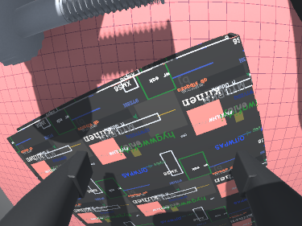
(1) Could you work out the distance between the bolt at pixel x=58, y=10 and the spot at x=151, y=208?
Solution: About 0.134 m.
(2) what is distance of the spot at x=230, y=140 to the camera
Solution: About 0.101 m.
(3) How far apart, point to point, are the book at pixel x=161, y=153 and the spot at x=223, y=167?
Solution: About 0.038 m.
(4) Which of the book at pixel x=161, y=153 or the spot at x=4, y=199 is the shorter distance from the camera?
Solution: The book at pixel x=161, y=153.
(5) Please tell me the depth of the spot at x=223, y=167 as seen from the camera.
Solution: About 0.111 m.
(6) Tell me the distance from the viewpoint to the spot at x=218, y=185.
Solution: About 0.118 m.
